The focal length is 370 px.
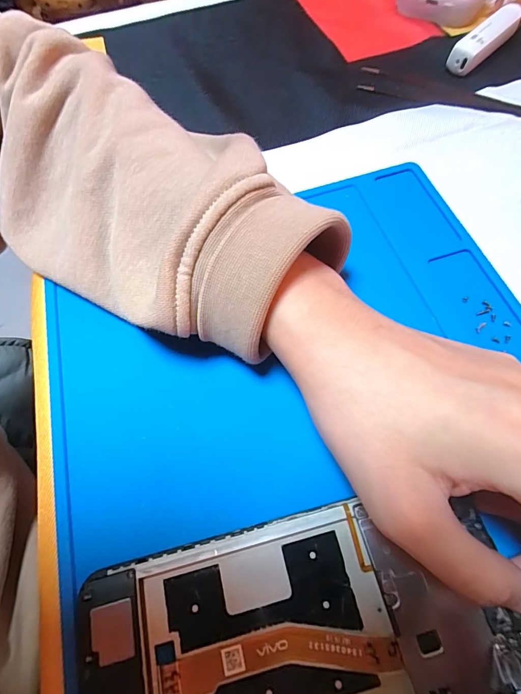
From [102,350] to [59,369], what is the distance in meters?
0.02

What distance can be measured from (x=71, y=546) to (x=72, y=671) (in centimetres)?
3.8

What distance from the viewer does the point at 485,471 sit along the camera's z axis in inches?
4.32

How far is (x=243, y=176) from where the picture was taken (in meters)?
0.14

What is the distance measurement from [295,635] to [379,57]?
14.23 inches

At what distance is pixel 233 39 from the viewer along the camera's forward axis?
289mm

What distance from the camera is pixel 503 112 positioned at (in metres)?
0.24

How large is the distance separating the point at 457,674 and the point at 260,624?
0.212ft

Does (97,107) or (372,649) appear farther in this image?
(97,107)

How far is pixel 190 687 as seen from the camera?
13.3cm

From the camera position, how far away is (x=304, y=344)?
0.14 metres

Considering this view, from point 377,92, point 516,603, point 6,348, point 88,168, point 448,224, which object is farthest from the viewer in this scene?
point 6,348

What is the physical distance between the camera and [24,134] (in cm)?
17.6

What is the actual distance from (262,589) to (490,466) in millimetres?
91

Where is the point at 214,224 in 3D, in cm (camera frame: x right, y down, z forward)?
(-1.8, -4.7, 13.8)

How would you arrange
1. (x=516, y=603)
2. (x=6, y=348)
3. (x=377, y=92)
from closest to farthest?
(x=516, y=603) < (x=377, y=92) < (x=6, y=348)

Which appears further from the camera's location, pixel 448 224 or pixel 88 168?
pixel 448 224

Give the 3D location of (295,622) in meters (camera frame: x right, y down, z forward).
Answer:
(0.012, 0.096, 0.139)

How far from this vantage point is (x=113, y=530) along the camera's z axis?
0.15 m

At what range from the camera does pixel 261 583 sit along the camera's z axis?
0.14m

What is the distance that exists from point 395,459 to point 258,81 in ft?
0.94

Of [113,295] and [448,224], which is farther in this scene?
[448,224]

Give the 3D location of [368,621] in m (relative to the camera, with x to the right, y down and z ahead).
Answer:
(0.038, 0.095, 0.139)
